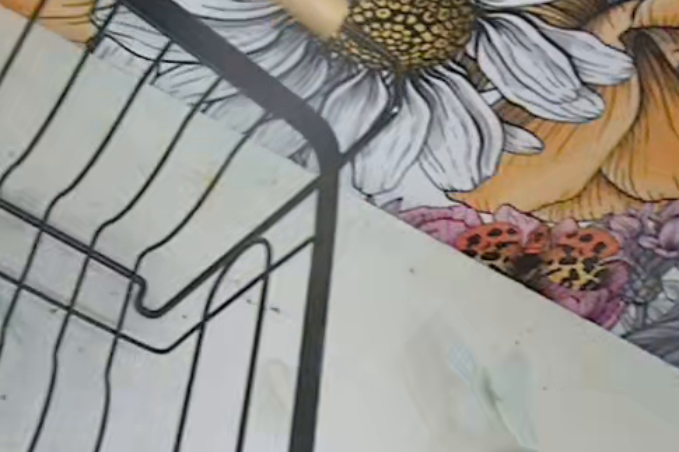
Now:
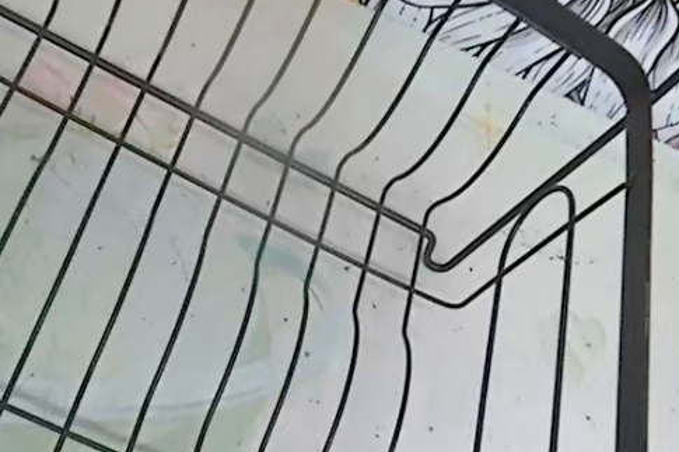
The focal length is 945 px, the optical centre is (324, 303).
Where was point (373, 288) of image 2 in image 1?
[77, 331]
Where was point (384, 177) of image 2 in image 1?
[95, 220]
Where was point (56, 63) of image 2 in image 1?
out of view
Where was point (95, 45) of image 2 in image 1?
out of view
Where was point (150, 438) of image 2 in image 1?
out of view
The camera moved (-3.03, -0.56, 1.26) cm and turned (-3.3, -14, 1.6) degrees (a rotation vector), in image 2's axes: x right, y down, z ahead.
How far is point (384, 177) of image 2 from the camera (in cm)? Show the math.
In image 1: (95, 220)
Lens distortion: small, but non-square pixels can throw off triangulation
Estimated depth: about 53.3 cm
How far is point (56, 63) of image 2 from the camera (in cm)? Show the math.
In image 1: out of view, so can't triangulate
Estimated depth: about 46.9 cm
